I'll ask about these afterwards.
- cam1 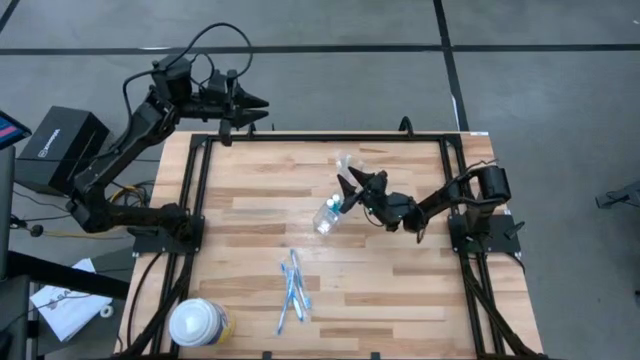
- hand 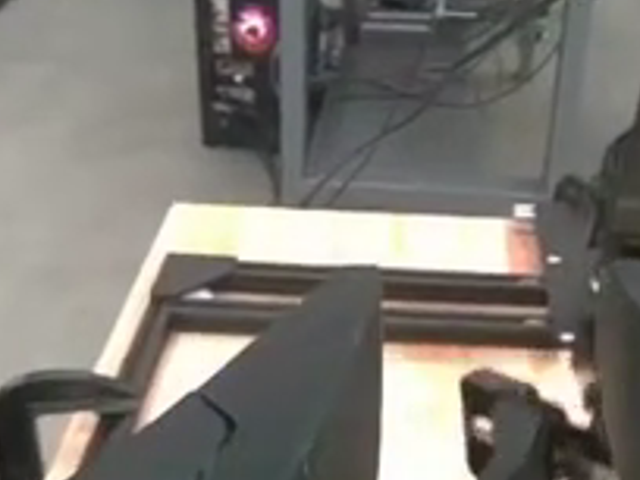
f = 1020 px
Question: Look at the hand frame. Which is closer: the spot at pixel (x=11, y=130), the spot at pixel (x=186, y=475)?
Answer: The spot at pixel (x=186, y=475)

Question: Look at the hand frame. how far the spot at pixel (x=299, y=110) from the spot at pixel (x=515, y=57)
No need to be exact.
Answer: 1.0 meters

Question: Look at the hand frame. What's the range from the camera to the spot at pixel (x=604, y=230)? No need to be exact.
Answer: 0.7 meters

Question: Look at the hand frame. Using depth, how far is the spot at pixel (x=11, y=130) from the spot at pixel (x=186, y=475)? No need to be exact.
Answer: 3.0 meters

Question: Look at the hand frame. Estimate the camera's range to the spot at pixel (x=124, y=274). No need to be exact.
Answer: 2.4 meters

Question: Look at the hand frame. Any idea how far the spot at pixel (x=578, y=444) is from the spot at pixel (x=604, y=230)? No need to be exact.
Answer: 0.3 meters

